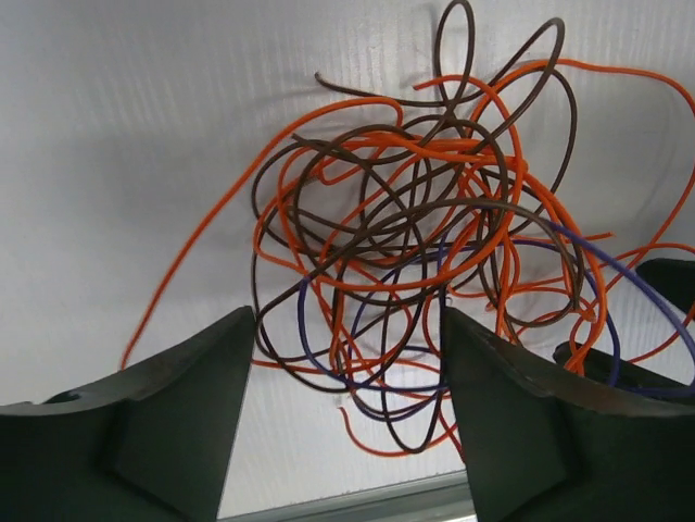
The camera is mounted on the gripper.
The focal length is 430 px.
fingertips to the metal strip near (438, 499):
15.7 centimeters
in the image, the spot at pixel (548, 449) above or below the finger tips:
below
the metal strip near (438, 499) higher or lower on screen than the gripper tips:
lower
